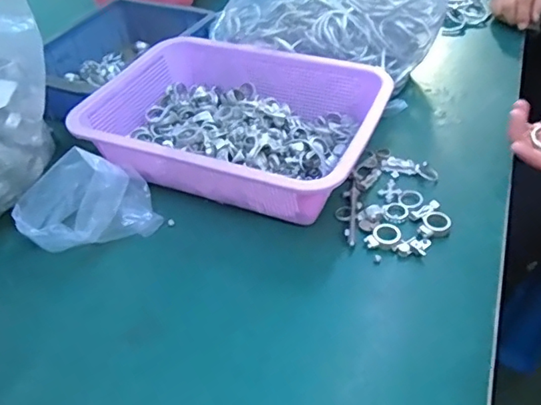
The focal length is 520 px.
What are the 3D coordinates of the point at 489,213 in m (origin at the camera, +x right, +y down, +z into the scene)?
(0.218, 0.011, 0.518)

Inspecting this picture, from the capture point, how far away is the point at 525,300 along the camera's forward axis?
1.111m

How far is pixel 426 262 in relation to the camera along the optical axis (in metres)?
0.477

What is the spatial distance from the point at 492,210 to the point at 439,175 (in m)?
0.068

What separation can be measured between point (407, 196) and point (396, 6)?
11.87 inches

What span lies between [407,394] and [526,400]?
807 millimetres

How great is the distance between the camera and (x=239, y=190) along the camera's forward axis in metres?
0.500

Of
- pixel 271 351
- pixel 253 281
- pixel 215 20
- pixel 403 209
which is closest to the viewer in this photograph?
pixel 271 351

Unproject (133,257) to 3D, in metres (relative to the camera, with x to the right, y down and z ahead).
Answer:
(-0.132, 0.053, 0.501)

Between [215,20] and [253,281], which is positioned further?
[215,20]

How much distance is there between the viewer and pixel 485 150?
1.967ft

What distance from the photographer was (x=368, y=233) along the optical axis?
0.498 m

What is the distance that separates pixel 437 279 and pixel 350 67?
261 millimetres

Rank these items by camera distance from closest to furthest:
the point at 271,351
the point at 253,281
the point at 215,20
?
the point at 271,351 → the point at 253,281 → the point at 215,20

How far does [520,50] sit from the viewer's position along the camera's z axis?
0.759 metres

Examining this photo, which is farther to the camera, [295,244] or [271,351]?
[295,244]

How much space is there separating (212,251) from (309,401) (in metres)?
0.173

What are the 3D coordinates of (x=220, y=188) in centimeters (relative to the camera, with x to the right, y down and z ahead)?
(-4.9, -1.4, 51.3)

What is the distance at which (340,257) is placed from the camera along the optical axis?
1.595 ft

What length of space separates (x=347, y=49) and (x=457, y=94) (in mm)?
162

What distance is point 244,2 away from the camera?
0.727 meters

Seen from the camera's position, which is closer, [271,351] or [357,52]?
[271,351]

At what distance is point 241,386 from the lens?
404mm
